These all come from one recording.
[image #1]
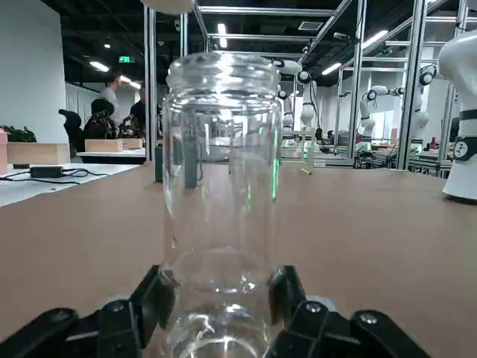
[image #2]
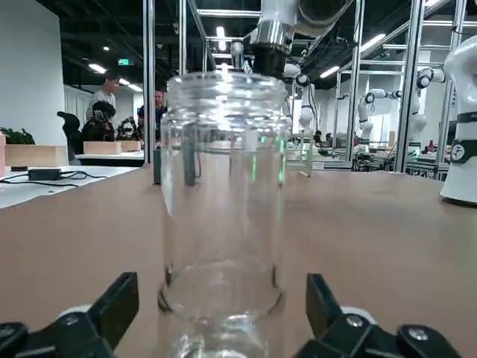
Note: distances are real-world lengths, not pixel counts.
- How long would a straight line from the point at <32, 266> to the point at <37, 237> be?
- The point at <37, 237> lies at a distance from the point at <32, 266> of about 0.098 metres.
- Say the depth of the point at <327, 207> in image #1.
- The distance from the camera to the point at <327, 207> in image #1 is 0.582 metres.
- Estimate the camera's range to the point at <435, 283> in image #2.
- The range from the camera to the point at <435, 283> in image #2 is 0.286 metres.
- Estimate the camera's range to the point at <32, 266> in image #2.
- The point at <32, 266> in image #2 has a depth from the camera of 0.300 metres.
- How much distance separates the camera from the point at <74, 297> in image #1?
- The point at <74, 297> in image #1 sits 0.238 metres from the camera.
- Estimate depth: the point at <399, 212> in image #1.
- The estimated depth of the point at <399, 212> in image #1 from the camera is 0.555 metres.
